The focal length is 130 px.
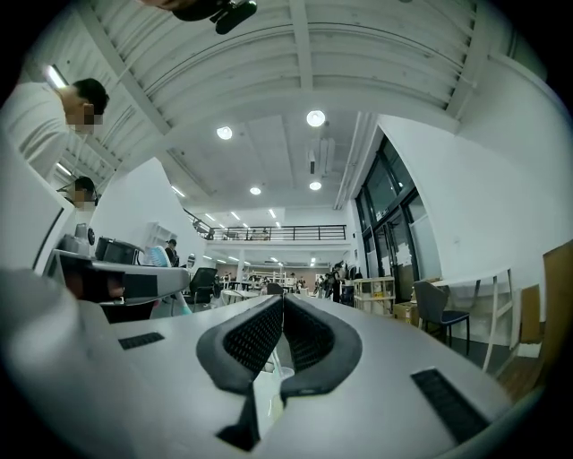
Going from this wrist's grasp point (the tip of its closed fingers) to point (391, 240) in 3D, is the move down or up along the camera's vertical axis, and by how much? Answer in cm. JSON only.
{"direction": "down", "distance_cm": 29.8}

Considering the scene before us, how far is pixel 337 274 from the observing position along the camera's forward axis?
13.423ft

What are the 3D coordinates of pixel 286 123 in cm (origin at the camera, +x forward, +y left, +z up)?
(363.1, 1.6, 325.6)

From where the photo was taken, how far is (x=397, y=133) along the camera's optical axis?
192.2cm

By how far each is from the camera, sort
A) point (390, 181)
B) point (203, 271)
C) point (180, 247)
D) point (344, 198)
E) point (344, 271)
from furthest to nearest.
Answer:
point (344, 198), point (344, 271), point (180, 247), point (390, 181), point (203, 271)

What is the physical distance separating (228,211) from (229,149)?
3273 millimetres

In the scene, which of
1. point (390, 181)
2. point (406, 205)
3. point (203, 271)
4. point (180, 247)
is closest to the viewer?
point (203, 271)

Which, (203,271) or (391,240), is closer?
(203,271)

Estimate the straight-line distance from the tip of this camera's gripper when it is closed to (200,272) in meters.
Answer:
2.62

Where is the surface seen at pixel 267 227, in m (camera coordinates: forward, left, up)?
(6.406, 0.923, 0.001)

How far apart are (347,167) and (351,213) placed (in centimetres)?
196.3

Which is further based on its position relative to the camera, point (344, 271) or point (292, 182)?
point (292, 182)

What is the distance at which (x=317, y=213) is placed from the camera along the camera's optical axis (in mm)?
6410

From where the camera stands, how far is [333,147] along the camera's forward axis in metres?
4.00

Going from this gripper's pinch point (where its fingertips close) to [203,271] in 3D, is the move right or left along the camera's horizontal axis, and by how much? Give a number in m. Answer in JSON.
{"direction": "left", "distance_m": 1.455}

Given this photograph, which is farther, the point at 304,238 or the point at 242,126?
the point at 304,238

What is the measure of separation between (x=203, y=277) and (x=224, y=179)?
204.68 inches

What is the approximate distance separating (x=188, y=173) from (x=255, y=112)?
622.6 cm

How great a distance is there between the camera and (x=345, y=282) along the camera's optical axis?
144.16 inches

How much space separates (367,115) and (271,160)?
11.754 ft

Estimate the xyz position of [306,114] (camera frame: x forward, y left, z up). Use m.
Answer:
(3.303, -0.594, 3.342)

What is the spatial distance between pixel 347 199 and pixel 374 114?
351.3 cm

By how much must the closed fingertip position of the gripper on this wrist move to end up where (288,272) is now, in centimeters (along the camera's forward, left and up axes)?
(647.6, -11.5, -223.9)

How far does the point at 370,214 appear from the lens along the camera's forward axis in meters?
4.19

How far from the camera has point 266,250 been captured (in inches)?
234.78

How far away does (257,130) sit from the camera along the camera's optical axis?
12.727ft

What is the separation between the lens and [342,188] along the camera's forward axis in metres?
5.10
